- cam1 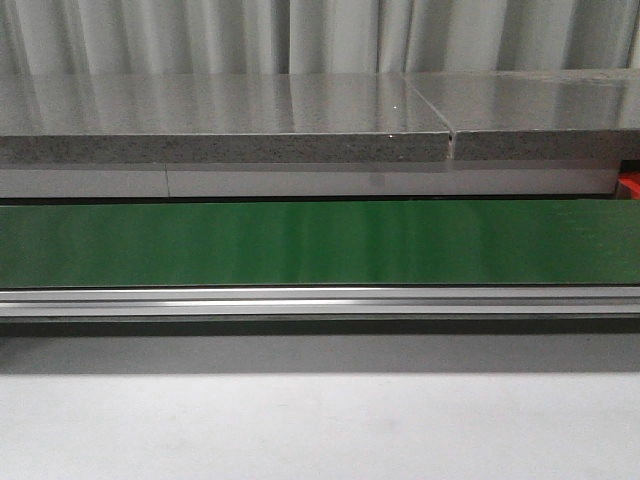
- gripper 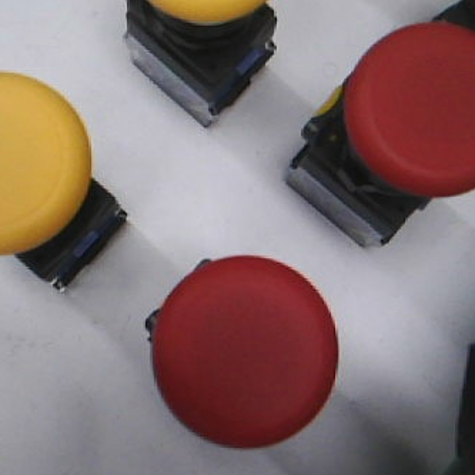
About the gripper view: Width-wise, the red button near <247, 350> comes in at 4 centimeters.
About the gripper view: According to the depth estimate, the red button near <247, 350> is 14 centimeters from the camera.
